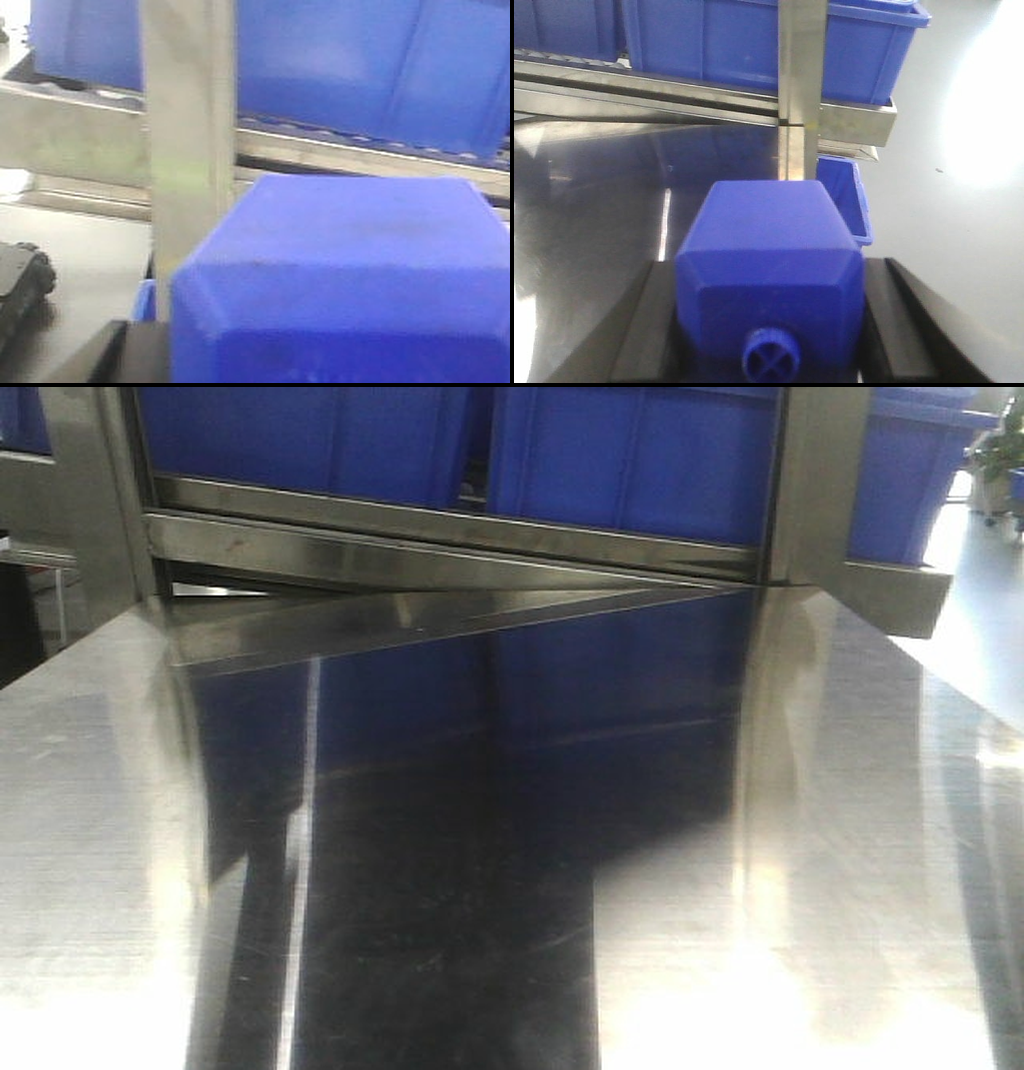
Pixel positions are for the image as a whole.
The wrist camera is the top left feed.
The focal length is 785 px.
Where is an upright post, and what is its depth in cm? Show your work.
Position in the image: (188, 62)
Edge pixels: (144, 96), (234, 93)
Apparent size = √((234 - 144)² + (96 - 93)²) = 90 px
Actual size ≈ 6.5 cm
Depth = focal length × actual size / apparent size = 785 × 6.5 / 90 = 56.7 cm
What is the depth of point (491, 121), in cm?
75.5
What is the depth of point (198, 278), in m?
0.08
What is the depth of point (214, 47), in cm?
56.0
